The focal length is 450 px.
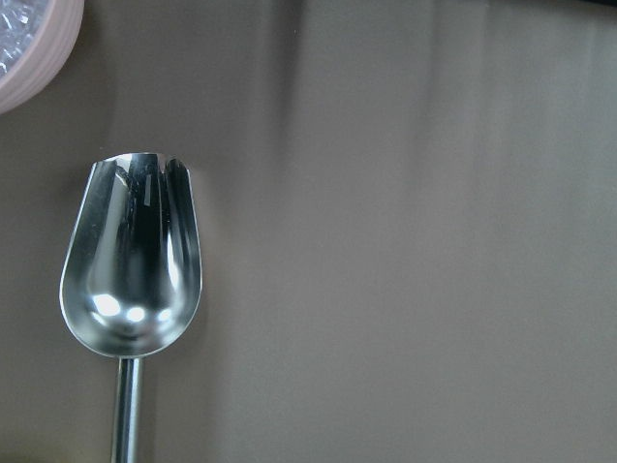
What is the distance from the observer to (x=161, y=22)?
1.078 feet

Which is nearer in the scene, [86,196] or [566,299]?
[86,196]

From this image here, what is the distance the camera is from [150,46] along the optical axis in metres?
0.330

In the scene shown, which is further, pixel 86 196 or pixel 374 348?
pixel 374 348

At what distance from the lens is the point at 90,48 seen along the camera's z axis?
329mm

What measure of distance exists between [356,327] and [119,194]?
0.202 m

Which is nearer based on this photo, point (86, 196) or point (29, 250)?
point (86, 196)

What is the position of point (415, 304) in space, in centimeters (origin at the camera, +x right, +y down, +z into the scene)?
(8.3, 5.7, 35.1)

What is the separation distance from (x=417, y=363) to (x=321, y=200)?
5.90 inches

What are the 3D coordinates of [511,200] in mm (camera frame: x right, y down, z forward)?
(157, -24, 346)

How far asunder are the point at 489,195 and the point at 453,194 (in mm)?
28

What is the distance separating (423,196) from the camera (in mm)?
344

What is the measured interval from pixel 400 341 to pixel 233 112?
8.58 inches

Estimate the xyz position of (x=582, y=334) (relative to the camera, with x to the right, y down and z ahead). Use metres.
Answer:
(0.219, 0.082, 0.356)

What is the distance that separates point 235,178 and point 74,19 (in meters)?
0.142

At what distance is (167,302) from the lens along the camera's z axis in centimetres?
31.6

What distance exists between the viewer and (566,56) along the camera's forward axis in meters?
0.338

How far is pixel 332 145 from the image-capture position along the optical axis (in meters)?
0.339

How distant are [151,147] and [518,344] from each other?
12.73 inches

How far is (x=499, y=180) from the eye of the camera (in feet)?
1.131

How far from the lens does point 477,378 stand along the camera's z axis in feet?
1.170
